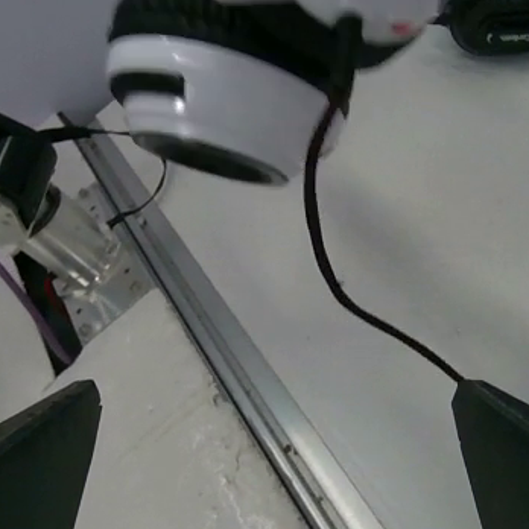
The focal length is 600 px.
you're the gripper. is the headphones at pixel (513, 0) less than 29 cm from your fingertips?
no
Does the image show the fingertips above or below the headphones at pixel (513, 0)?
below
